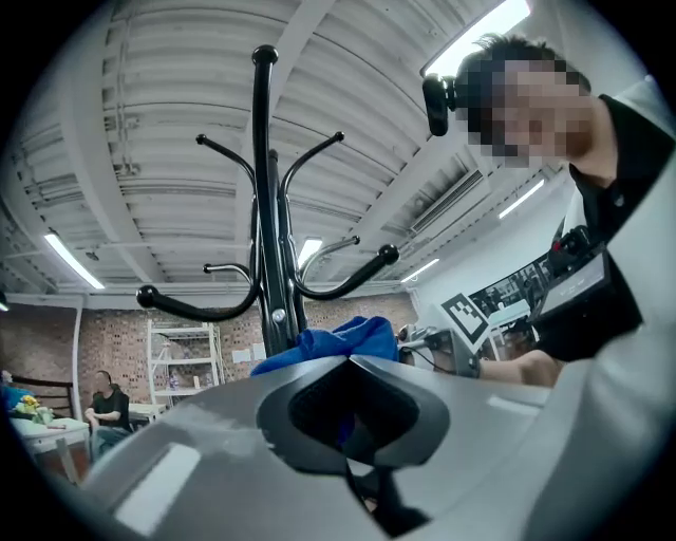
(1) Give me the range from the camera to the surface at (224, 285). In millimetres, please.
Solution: 2313 millimetres
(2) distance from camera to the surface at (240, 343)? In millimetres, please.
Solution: 2430 millimetres
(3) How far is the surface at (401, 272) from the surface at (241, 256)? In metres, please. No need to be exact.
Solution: 4.08 metres
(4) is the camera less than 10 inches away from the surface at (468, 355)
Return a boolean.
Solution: true
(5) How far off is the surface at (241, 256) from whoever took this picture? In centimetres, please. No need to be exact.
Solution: 201 centimetres
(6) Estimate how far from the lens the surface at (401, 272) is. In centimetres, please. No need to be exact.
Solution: 460 centimetres
